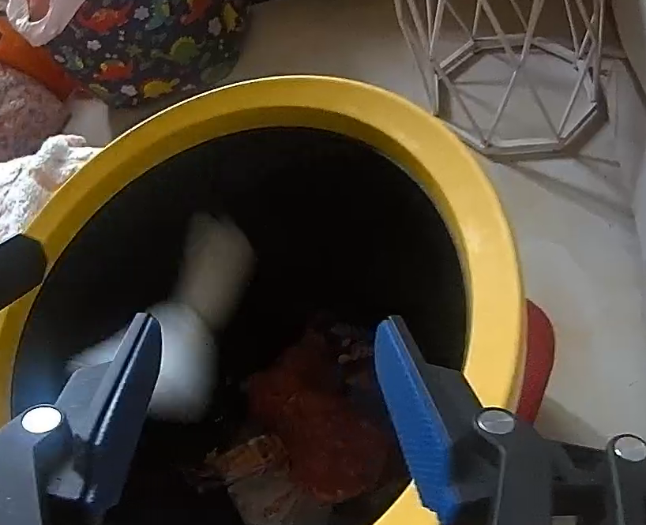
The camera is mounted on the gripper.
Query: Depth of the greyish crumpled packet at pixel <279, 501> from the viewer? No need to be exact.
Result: Roughly 31cm.
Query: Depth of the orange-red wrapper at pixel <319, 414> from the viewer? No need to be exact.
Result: Roughly 34cm.
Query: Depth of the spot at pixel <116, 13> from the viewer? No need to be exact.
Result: Roughly 94cm.
